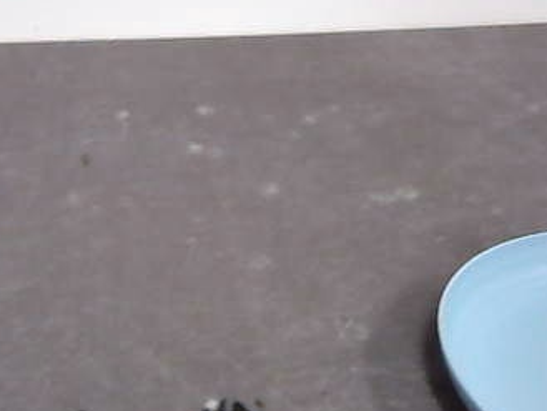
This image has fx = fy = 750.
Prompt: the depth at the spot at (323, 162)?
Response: ~518 mm

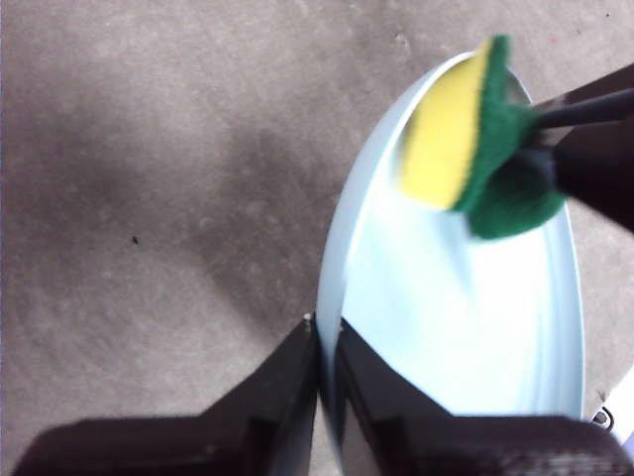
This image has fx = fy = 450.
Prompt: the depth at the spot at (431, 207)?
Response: ~166 mm

